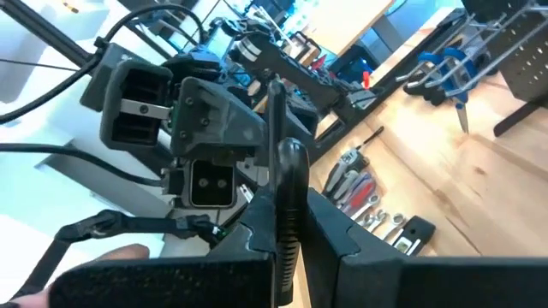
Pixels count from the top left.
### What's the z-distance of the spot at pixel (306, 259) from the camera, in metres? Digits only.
0.086

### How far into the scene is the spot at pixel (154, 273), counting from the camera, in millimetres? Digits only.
34

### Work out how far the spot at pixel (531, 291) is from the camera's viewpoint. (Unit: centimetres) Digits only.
3.6

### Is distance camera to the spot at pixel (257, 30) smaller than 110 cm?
yes

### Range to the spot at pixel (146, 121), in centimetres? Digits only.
20.2

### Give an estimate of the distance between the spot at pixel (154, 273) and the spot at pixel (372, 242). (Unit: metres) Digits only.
0.048

